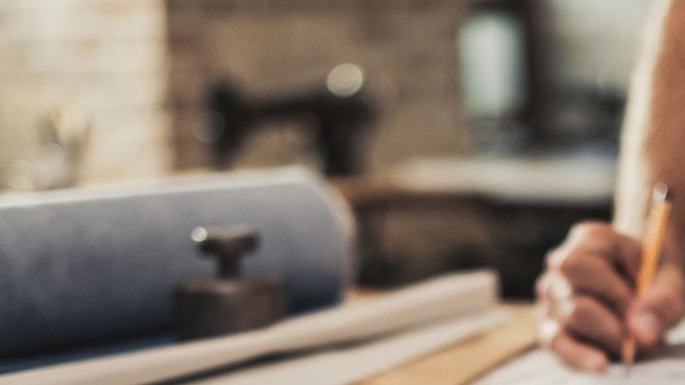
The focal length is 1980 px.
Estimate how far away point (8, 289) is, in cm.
113.0
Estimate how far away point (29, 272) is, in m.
1.146
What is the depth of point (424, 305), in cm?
132.4
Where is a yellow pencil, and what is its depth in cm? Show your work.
Position in the image: (649, 258)
Endpoints: (626, 369), (665, 185)
Span in pixels = sqrt((665 - 626)**2 + (369 - 185)**2) = 188 px
Real span ~ 11.5 cm
Depth = focal length * real span / span in pixels = 1980 * 11.5 / 188 = 121.1 cm
